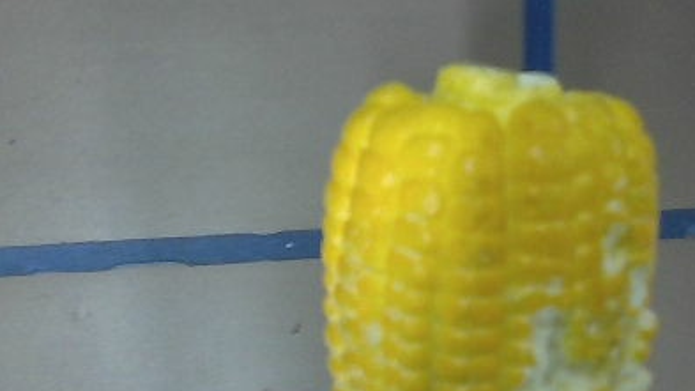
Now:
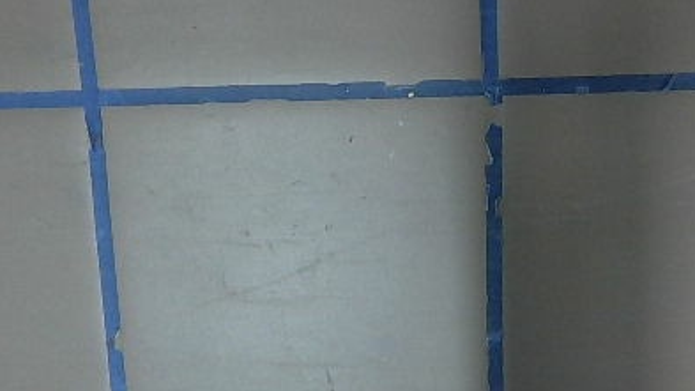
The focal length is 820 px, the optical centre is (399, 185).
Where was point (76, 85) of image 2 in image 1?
out of view
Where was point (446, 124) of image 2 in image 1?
hidden
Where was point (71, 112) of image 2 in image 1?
out of view
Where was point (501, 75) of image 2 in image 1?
hidden
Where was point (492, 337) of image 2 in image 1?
out of view
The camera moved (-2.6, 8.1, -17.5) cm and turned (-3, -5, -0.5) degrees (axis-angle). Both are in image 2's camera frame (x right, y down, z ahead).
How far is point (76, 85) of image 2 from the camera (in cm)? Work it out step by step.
Match in image 1: out of view, so can't triangulate
Depth by eye ≈ 49.1 cm
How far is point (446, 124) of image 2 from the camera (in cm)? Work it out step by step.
Match in image 1: hidden, so can't triangulate
Depth by eye ≈ 48.9 cm
